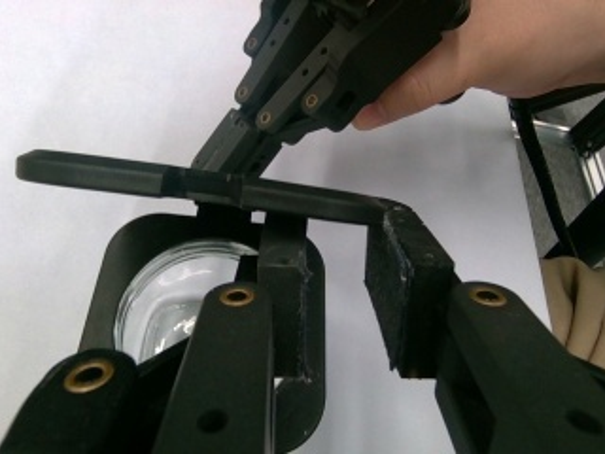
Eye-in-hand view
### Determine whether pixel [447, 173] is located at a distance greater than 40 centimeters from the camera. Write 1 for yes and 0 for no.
0

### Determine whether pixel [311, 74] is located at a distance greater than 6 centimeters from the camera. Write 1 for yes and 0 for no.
1

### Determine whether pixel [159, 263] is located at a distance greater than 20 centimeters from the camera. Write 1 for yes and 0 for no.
0

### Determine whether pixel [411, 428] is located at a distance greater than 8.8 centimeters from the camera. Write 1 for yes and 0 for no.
1

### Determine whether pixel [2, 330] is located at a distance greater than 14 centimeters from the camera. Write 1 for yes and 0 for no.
1

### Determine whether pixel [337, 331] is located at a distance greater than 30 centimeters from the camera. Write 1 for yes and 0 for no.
0

